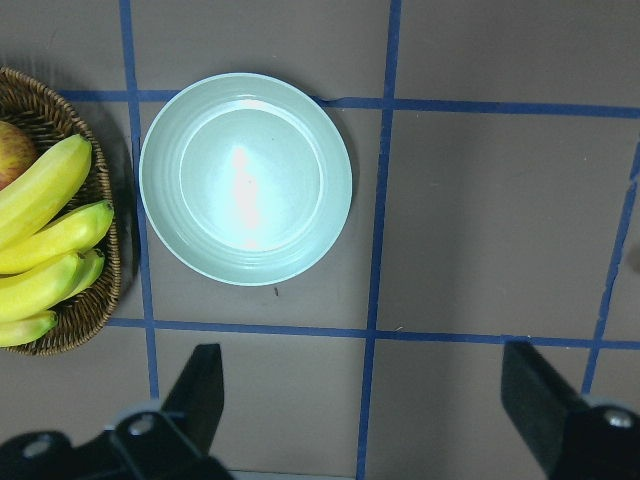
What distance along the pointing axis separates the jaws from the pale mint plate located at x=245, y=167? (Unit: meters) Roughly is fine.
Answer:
0.30m
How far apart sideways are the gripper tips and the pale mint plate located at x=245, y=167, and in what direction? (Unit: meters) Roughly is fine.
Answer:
0.10m to the left
